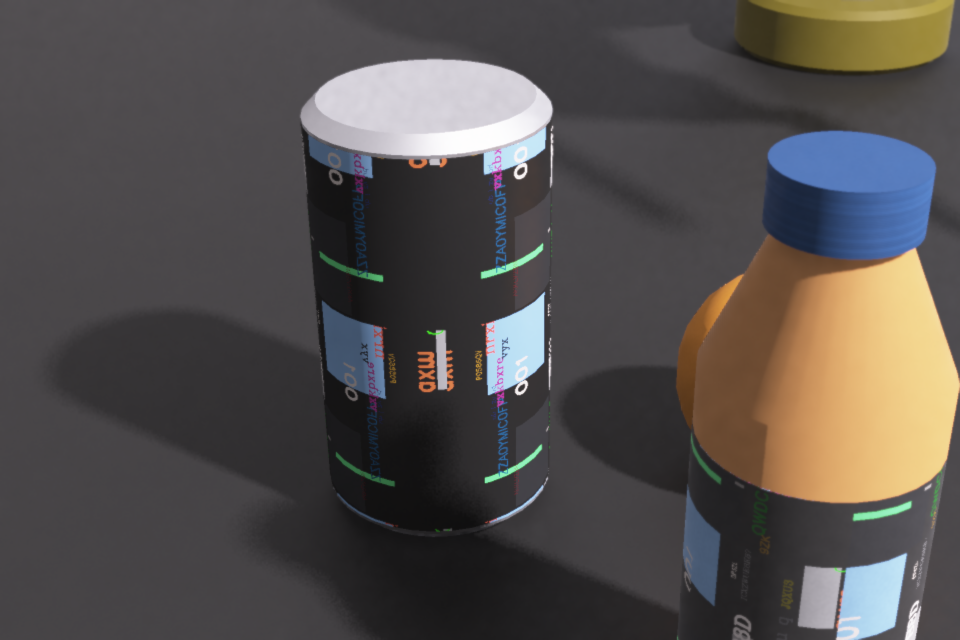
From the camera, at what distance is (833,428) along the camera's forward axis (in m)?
0.250

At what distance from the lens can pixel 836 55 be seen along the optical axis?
2.397 ft

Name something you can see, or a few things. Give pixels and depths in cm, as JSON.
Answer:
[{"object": "bottle", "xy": [822, 408], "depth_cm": 25.0}]

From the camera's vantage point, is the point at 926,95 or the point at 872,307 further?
the point at 926,95

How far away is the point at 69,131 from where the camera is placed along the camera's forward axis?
68.3 centimetres

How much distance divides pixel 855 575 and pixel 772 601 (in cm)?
1.7

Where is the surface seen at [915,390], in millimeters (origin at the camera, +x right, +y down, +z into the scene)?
(80, 13, 252)

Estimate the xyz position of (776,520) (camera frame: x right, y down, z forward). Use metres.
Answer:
(0.057, 0.039, 0.263)

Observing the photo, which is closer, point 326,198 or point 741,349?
point 741,349

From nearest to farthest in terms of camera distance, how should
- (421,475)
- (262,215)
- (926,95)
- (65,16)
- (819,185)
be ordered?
(819,185) < (421,475) < (262,215) < (926,95) < (65,16)

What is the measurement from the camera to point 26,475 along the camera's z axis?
1.379 ft

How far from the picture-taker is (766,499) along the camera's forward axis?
10.31 inches

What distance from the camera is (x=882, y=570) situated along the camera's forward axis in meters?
0.267

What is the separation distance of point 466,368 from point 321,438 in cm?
9.2

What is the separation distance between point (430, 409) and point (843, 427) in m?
0.140

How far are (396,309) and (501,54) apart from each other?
455 mm

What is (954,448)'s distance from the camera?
16.73 inches

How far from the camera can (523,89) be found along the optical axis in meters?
0.359
